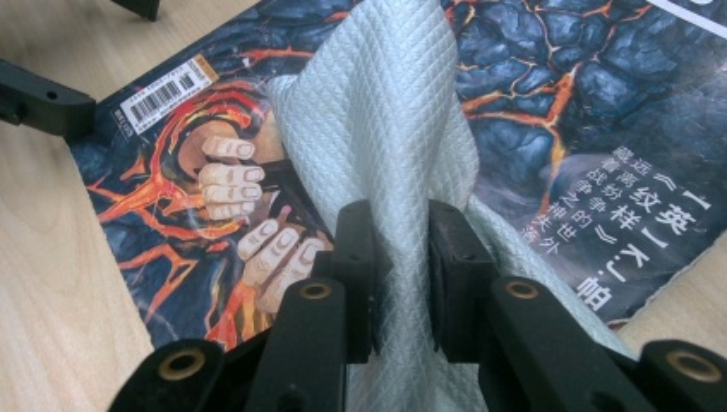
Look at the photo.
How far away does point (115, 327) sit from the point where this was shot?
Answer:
12.4 centimetres
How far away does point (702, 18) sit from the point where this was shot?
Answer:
13.3 centimetres
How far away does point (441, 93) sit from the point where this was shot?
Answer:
8.6 centimetres
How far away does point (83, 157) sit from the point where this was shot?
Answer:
14.3 centimetres
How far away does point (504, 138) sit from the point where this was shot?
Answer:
12.5 centimetres
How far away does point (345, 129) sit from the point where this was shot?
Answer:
9.6 centimetres
